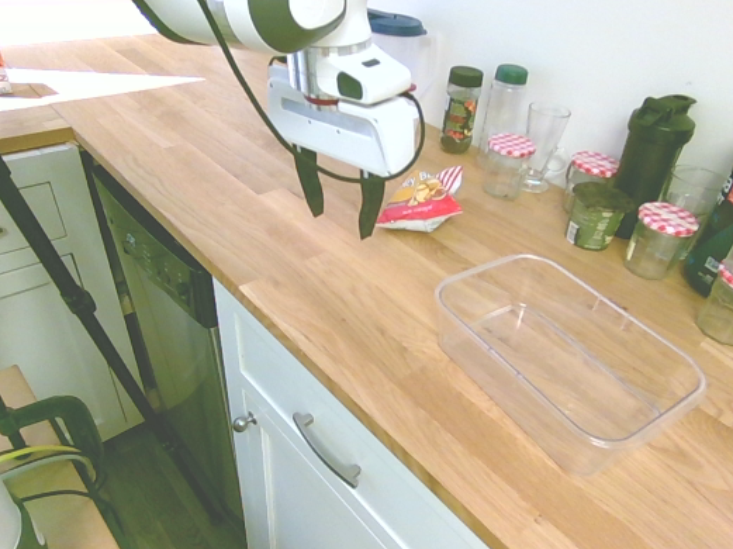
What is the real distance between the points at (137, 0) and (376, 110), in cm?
22.6
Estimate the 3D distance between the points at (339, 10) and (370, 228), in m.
0.25
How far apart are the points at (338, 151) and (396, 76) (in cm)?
11.0
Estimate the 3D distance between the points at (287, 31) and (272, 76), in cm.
19.0
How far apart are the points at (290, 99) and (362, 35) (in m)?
0.13
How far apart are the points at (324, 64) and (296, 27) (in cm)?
9.1
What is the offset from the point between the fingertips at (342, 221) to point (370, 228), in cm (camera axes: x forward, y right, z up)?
-3.2, 3.7, -1.3
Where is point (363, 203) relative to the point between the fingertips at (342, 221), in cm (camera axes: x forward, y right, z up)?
-6.0, 3.0, 1.4
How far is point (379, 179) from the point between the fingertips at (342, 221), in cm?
9.8
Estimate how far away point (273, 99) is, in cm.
63.3
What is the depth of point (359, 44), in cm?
53.3
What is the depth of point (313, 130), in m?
0.61
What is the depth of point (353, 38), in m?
0.53
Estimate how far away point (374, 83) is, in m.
0.52
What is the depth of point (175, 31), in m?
0.49
